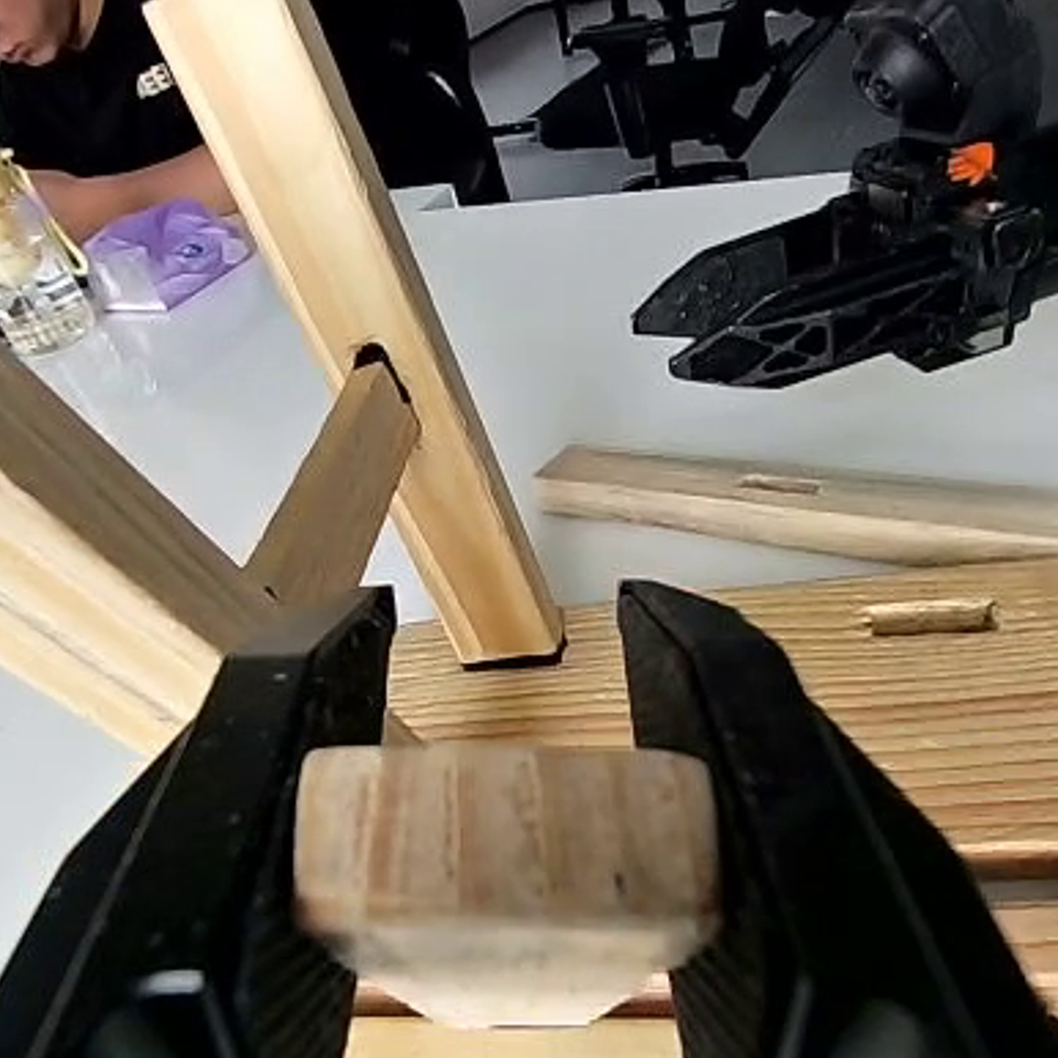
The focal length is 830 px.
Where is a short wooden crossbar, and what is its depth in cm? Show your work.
Pixel: (508, 864)
Edges: (294, 883), (719, 883)
Size in pixels = 719 - 294 = 425 px
True size ≈ 3.1 cm
Distance from the camera = focal length · true size / size in pixels = 830 · 3.1 / 425 = 6.1 cm
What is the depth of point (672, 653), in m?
0.079
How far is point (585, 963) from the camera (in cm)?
6.5
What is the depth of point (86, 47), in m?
1.014
